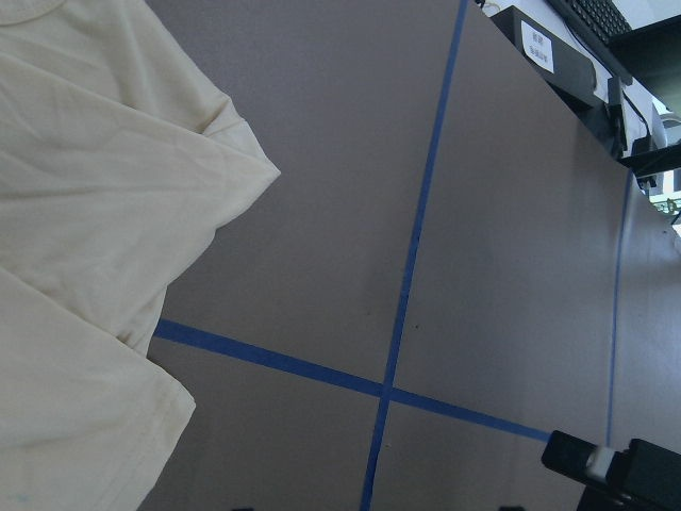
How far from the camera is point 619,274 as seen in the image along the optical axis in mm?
581

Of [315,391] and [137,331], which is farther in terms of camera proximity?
[315,391]

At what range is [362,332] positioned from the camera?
363 millimetres

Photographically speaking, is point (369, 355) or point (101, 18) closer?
point (101, 18)

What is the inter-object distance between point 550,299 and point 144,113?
38.9cm

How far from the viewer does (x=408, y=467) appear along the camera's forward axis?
0.358 metres

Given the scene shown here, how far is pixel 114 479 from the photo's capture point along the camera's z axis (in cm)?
26.8

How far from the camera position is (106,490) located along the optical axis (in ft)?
0.868

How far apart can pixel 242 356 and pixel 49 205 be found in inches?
5.60

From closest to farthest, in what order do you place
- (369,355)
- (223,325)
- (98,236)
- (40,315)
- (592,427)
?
(40,315) → (98,236) → (223,325) → (369,355) → (592,427)

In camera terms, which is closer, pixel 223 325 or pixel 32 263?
pixel 32 263

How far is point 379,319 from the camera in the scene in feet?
1.221

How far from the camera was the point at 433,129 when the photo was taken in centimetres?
44.3

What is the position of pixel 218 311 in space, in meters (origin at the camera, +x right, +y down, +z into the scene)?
(-0.079, 0.034, 0.320)

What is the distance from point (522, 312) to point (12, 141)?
40.5 cm

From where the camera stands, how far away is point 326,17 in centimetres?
42.2

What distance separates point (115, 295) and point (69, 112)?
0.354 feet

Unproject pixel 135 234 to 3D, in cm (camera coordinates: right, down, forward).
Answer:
(-12.3, -1.4, 29.7)

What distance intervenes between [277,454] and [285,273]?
4.69 inches

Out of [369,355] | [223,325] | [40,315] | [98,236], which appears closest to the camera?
[40,315]

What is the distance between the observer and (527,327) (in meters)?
0.451

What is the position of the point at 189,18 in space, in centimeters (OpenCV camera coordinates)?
(-11.1, -17.6, 36.3)

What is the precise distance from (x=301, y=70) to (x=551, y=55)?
323 mm
